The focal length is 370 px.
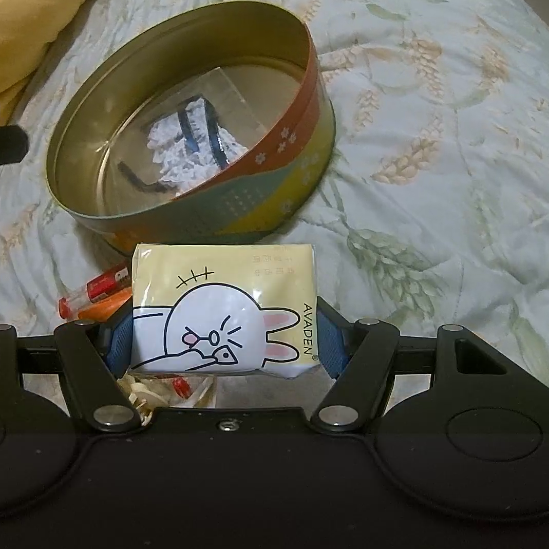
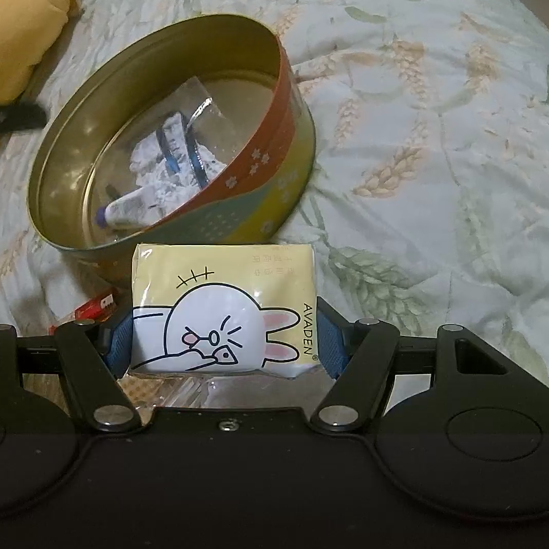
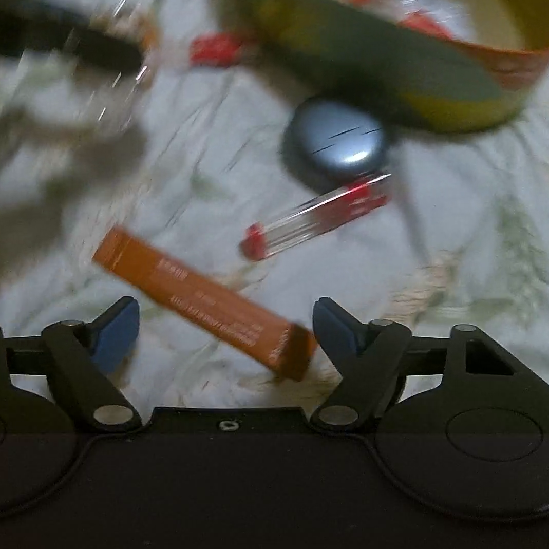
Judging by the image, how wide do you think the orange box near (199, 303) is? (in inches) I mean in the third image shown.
0.8 inches
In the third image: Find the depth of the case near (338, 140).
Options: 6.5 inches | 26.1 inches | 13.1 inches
6.5 inches
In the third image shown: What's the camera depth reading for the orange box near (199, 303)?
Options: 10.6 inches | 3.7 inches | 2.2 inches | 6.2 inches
6.2 inches
